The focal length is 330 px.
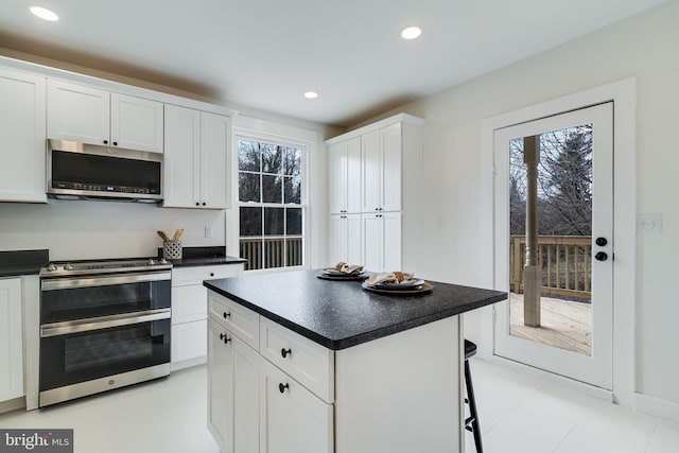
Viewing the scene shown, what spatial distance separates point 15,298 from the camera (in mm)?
2188

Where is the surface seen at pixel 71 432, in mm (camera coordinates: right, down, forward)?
(-1638, 1259, 2012)

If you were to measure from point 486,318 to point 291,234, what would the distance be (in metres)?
2.46

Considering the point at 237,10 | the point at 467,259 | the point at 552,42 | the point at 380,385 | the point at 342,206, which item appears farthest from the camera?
the point at 342,206

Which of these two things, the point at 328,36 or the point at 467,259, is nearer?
the point at 328,36

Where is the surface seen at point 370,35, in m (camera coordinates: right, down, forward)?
(0.23, -1.39, 2.40)

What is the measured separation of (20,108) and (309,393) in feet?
9.66

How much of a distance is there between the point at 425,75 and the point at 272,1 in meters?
1.59

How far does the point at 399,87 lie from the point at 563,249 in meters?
2.10

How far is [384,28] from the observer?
2311 mm

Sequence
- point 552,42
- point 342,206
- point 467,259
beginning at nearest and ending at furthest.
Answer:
point 552,42 → point 467,259 → point 342,206

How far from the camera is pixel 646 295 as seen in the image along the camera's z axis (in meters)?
2.17

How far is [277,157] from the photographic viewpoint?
13.6ft

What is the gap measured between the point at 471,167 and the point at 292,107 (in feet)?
6.92

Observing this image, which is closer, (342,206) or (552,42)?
(552,42)

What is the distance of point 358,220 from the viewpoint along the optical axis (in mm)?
3965

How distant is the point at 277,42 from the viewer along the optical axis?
250 centimetres

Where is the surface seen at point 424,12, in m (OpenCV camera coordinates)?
(0.56, -1.39, 2.14)

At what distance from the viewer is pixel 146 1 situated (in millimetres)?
2039

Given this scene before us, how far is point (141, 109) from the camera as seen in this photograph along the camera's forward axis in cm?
287

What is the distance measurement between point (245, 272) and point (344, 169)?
1746 mm

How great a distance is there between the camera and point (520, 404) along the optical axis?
228 cm

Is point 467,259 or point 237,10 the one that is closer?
point 237,10
